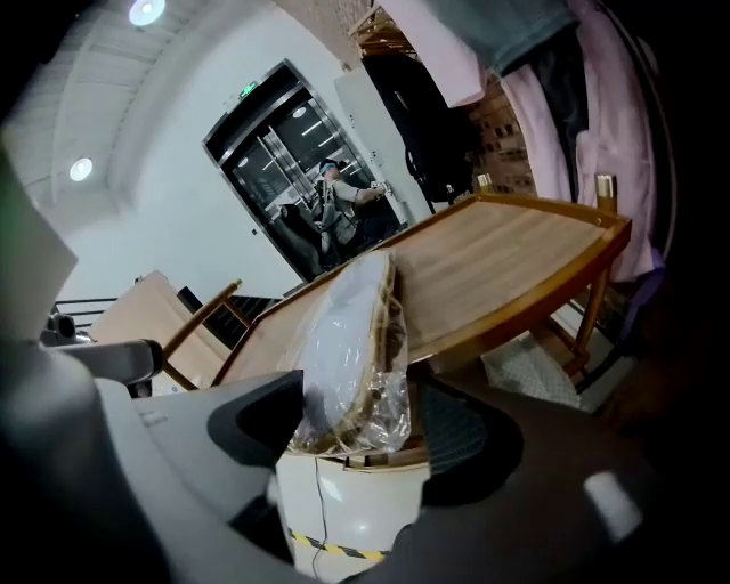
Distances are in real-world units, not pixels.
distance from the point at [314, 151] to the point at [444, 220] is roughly 2859 mm
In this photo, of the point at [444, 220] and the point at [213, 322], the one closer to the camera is the point at [444, 220].
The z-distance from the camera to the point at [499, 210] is 217 mm.
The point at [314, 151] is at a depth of 2174 mm.
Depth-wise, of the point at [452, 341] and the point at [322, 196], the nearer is the point at [452, 341].
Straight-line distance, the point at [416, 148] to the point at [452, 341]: 937 mm.
